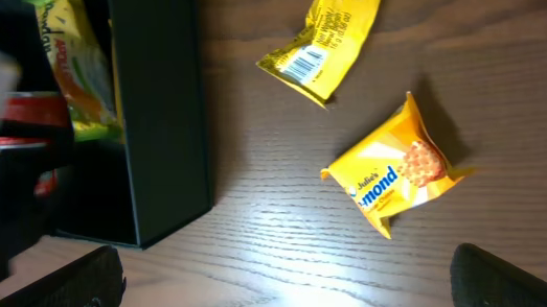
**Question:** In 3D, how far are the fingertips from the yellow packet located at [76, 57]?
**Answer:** Roughly 25.0 centimeters

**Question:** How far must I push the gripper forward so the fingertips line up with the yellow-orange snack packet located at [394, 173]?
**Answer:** Roughly 10.3 centimeters

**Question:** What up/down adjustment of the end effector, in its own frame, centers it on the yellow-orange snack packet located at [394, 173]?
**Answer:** Down by 2.6 centimeters

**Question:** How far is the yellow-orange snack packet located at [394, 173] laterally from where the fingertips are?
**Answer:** Right by 6.6 centimeters

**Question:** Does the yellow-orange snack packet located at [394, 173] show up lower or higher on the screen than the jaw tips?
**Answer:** Higher

